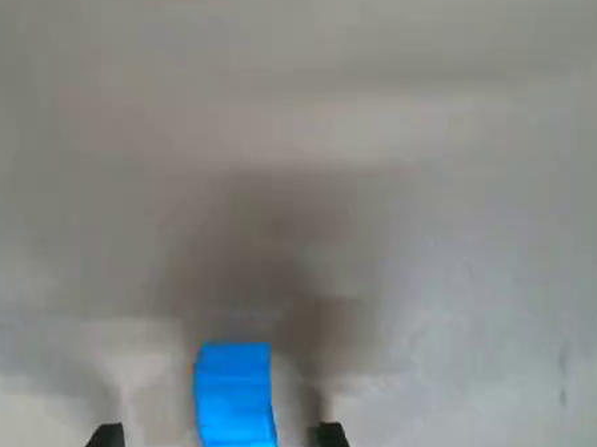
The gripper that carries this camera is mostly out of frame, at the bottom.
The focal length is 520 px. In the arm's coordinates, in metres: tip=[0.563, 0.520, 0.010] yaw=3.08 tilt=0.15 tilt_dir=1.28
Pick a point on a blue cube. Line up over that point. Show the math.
Blue cube: pixel (236, 425)
Spot straight below the gripper: (224, 439)
Offset right in the picture ≈ 0.006 m
Offset up in the picture ≈ 0.020 m
Picture right, in the arm's axes = (cos(yaw), sin(yaw)) = (cos(3.08), sin(3.08)) = (-0.998, 0.062)
Picture up, in the arm's axes = (-sin(yaw), cos(yaw)) = (-0.062, -0.998)
Move = offset right × picture right + offset up × picture up = 0.006 × (-0.998, 0.062) + 0.020 × (-0.062, -0.998) = (-0.007, -0.020) m
New position = tip + move = (0.563, 0.520) + (-0.007, -0.020) = (0.556, 0.500) m
Length of the move = √((-0.007)² + (-0.020)²) = 0.021 m
Lined up to begin with (within 0.02 m)? 0.021 ≥ 0.02, so no
